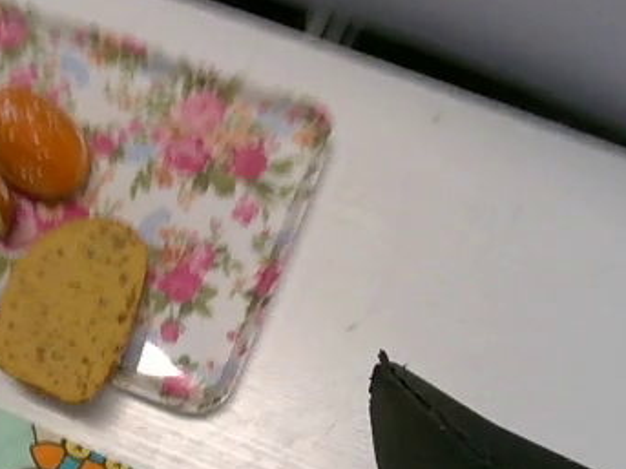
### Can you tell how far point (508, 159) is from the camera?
488 mm.

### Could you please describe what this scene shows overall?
A tray with a pink floral pattern sits on a pale surface at the left, with a shiny orange object and a speckled yellowish-brown object on or beside it. A dark gripper part reaches in at the lower right, and a bit of a colourful printed item shows in the bottom left corner. Much of the pale surface on the right is empty.

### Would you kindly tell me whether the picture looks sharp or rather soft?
The picture looks rather soft, with fine details somewhat blurred.

